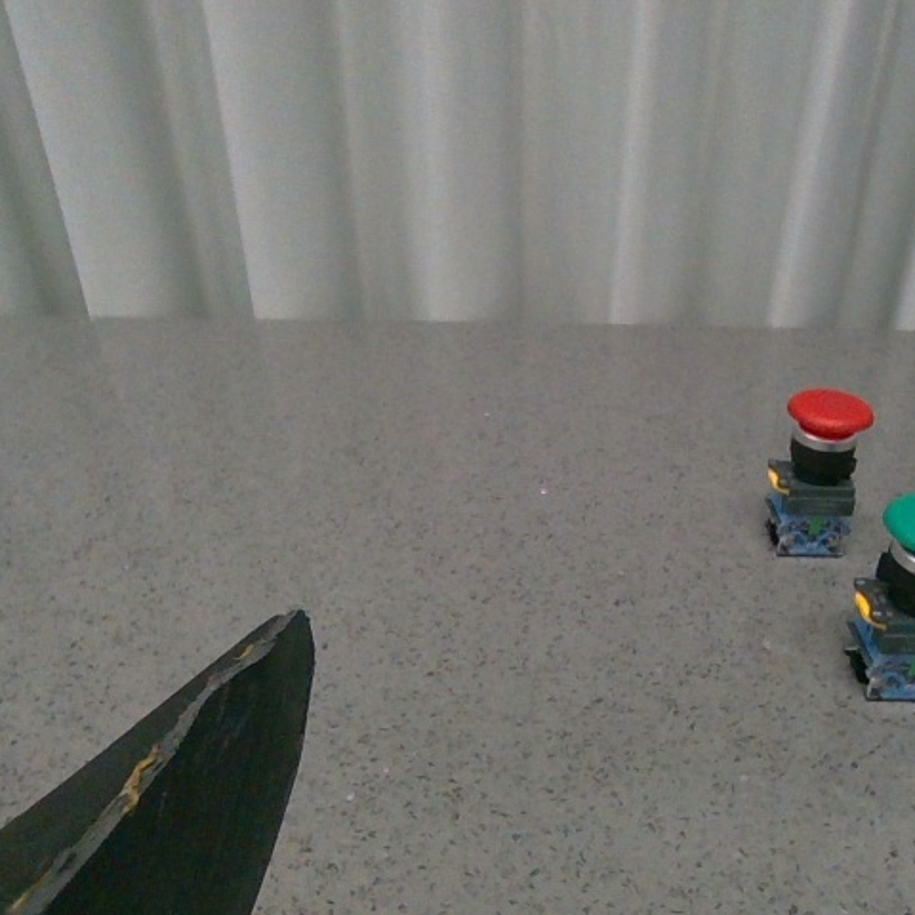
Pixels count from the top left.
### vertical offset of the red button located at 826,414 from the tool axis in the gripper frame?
8.1 centimeters down

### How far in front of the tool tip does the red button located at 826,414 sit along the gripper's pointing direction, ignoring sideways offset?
23.1 centimeters

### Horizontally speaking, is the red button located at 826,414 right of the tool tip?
yep

